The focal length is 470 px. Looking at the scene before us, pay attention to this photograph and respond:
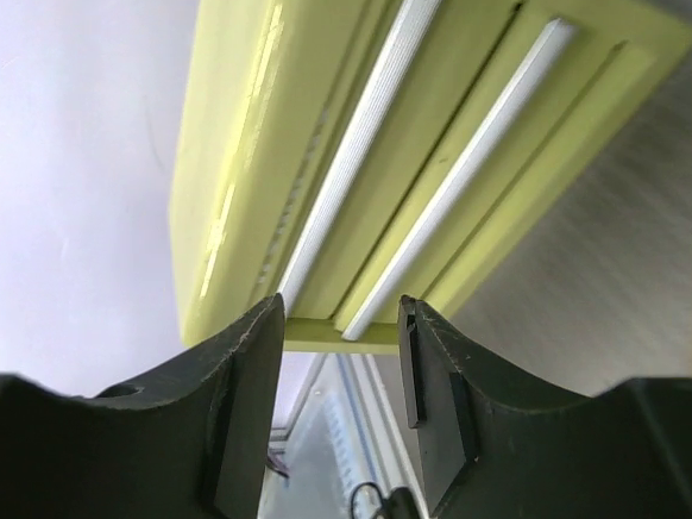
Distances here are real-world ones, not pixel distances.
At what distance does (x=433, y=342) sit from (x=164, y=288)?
16.65 inches

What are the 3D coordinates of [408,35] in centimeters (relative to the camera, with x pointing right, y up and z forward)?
(2.4, 8.6, 17.6)

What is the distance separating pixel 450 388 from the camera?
0.270ft

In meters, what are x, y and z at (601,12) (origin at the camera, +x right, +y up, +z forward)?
(0.102, 0.099, 0.182)

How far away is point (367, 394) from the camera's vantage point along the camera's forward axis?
0.46 m

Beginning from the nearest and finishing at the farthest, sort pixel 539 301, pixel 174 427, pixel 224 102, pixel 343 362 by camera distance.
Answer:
pixel 174 427, pixel 224 102, pixel 539 301, pixel 343 362

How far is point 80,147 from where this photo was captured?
360mm

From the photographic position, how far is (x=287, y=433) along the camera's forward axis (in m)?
0.66

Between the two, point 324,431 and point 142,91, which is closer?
point 142,91

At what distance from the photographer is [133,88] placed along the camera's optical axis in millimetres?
340

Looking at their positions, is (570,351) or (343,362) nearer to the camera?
(570,351)

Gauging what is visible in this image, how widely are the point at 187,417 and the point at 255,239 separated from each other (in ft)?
0.56

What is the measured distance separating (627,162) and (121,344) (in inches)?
19.72

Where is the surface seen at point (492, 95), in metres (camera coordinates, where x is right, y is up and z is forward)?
(0.066, 0.074, 0.208)

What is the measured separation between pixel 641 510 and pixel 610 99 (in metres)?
0.23

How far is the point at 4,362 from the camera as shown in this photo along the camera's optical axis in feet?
1.62

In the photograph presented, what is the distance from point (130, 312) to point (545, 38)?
0.45 meters

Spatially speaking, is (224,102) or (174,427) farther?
(224,102)

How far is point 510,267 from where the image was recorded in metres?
0.30

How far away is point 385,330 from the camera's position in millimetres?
365

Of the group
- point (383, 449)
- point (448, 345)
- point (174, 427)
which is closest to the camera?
point (174, 427)

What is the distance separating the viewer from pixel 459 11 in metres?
0.17

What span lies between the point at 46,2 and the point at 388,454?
1.387ft
